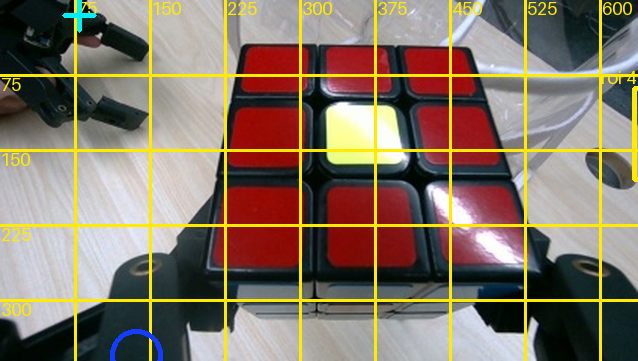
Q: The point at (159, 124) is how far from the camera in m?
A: 0.317
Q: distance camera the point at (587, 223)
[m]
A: 0.300
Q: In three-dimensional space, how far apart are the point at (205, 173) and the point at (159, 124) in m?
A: 0.075
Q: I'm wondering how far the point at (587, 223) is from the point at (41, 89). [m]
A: 0.468
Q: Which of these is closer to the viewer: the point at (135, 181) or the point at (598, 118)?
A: point at (135, 181)
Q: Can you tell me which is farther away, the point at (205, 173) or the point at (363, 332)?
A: point at (205, 173)
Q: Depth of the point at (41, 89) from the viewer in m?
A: 0.238
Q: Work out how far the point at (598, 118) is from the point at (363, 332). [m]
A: 0.362
